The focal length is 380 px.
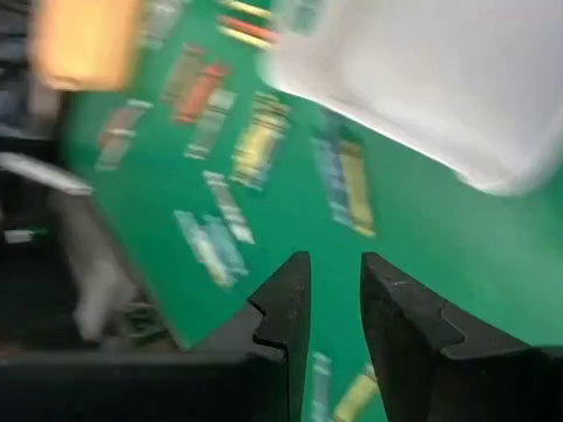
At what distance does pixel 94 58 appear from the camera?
505 mm

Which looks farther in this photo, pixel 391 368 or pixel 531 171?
pixel 531 171

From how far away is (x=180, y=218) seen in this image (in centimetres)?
43.8

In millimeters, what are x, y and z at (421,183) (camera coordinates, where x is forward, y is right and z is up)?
(258, 97, 19)

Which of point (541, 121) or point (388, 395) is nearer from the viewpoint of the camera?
point (388, 395)

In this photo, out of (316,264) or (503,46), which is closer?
(503,46)

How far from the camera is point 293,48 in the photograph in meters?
0.27

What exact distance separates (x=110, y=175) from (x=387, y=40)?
1.350 feet

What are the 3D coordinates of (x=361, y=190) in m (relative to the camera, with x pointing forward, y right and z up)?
(0.288, 0.062, 0.016)

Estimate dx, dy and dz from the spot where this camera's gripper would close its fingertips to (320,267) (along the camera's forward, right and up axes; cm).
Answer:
(21.3, 1.6, -3.0)

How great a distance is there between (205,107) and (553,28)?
29.7 centimetres

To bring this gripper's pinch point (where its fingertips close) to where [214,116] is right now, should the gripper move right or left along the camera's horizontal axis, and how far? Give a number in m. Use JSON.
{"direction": "left", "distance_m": 0.084}

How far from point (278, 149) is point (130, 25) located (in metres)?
0.27

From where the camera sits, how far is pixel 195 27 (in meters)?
0.39

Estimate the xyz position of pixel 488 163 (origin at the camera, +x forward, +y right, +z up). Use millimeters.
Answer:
(223, 126, 29)

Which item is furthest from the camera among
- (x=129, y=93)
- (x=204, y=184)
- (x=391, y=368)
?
(x=129, y=93)

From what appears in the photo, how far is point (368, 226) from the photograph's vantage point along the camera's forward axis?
288mm

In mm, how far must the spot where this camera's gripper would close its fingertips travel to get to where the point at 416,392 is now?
44

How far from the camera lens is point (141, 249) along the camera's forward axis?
0.50 meters

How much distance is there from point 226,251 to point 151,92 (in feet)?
0.69

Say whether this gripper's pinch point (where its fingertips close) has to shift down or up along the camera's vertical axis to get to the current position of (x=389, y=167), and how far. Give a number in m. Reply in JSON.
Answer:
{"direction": "up", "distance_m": 0.049}

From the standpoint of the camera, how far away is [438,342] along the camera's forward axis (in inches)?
2.36

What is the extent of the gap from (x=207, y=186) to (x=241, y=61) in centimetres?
12.9

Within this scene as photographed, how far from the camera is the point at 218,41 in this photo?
1.211 ft

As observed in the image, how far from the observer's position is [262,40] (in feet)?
1.10

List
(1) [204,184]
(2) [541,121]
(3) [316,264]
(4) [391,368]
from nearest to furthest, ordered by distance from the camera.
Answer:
(4) [391,368] → (2) [541,121] → (3) [316,264] → (1) [204,184]

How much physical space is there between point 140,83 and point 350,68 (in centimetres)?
28.9
